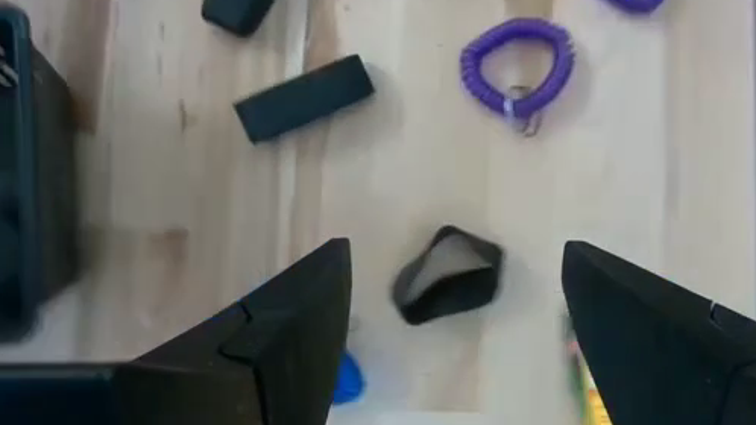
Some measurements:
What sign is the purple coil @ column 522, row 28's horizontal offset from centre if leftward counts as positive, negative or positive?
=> negative
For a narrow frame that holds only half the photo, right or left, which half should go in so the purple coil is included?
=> right
